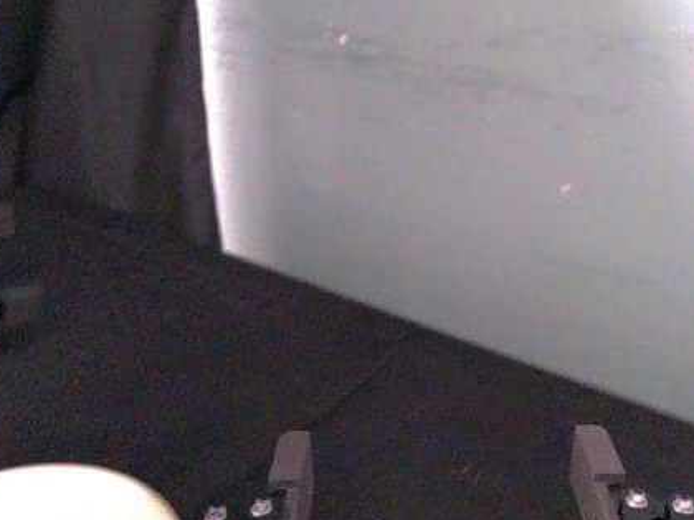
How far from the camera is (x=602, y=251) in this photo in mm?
721

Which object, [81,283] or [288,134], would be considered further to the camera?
[288,134]

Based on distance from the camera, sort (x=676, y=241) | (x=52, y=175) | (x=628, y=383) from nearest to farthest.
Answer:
1. (x=676, y=241)
2. (x=628, y=383)
3. (x=52, y=175)

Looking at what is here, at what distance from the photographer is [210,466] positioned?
1.301ft

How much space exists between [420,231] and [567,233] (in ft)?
0.673

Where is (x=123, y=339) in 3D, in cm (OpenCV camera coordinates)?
(-17.0, 6.0, 51.8)

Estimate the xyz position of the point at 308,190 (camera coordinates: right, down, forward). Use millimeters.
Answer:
(-57, -105, 975)

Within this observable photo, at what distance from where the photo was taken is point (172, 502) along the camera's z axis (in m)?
0.375

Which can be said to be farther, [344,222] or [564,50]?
[344,222]

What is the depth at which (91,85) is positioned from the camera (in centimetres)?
88.4

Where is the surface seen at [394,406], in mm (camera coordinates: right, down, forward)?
(32, 96, 436)

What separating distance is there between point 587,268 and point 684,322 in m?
0.119

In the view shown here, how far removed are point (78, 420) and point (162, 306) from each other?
0.478ft

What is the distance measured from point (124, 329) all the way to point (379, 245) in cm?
45.8

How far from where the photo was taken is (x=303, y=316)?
544 millimetres

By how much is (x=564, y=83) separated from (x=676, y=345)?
1.045 feet

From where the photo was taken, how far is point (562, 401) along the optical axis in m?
0.434

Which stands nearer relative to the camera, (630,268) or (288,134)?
(630,268)

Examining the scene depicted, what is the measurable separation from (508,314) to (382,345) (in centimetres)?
37.6

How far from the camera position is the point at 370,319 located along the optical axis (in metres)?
0.535

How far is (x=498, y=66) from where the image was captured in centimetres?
72.1

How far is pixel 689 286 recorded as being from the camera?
674 millimetres

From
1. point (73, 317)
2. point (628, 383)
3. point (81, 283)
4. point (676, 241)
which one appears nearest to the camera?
point (73, 317)
